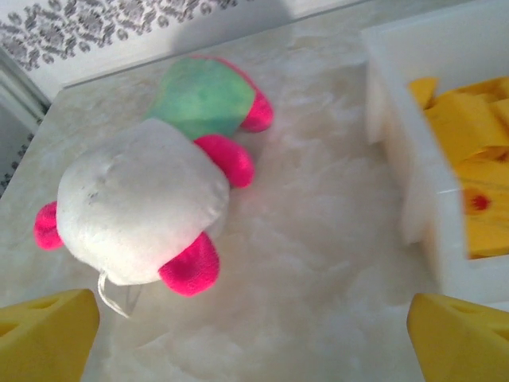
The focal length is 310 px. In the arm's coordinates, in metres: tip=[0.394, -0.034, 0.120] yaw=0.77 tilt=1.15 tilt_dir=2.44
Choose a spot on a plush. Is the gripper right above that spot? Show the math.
Plush: at (144, 199)
Where the gripper would land: (293, 371)
Gap right in the image ≈ -0.072 m
Gap up in the image ≈ 0.080 m
Image right, in the arm's axes = (cos(yaw), sin(yaw)) = (cos(0.77), sin(0.77)) = (0.718, 0.696)
Image up, in the arm's axes = (-sin(yaw), cos(yaw)) = (-0.696, 0.718)
Move = gap right × image right + gap up × image up = -0.072 × (0.718, 0.696) + 0.080 × (-0.696, 0.718) = (-0.107, 0.007) m
Target = tip + move = (0.394, -0.034) + (-0.107, 0.007) = (0.287, -0.027) m
Distance to move = √((-0.107)² + 0.007²) = 0.107 m
Lined up (within 0.02 m)? 0.107 ≥ 0.02, so no
